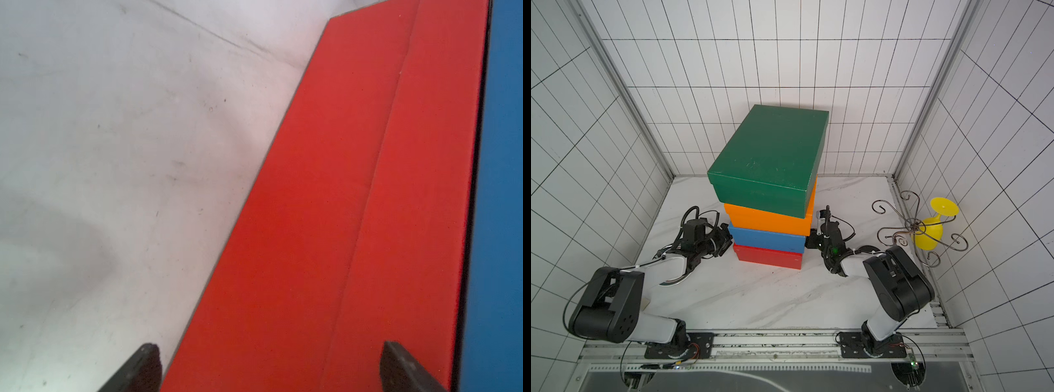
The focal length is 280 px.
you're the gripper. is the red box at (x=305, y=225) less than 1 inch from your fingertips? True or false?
false
